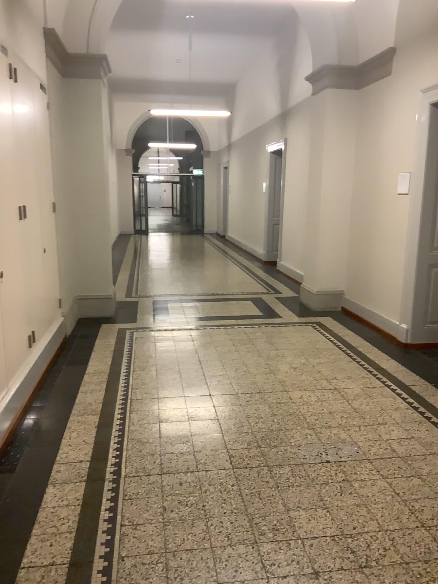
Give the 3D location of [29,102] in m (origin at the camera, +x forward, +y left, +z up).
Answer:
(3.83, 1.49, 1.44)

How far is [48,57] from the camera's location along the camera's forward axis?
4.70 metres

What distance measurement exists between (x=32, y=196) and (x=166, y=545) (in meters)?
2.78

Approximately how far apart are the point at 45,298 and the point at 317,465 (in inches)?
111

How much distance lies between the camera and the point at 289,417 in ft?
11.0

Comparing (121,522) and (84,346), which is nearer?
(121,522)

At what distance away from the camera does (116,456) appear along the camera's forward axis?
9.31ft

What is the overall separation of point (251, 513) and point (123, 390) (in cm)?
170

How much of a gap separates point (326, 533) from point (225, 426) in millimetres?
1111

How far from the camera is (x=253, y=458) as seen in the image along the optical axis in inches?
111

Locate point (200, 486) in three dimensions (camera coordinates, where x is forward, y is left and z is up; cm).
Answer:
(256, 9, -106)

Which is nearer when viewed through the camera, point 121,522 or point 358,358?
point 121,522

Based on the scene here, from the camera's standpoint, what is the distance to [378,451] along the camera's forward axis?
9.55 feet

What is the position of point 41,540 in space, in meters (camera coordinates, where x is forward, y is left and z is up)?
(2.14, 0.78, -1.13)

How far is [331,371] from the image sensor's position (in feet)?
13.8

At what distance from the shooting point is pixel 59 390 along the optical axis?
3723mm

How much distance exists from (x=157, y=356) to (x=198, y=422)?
52.2 inches

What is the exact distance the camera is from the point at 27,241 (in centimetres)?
362

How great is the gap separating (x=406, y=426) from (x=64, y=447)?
7.21ft

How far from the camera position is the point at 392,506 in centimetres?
241
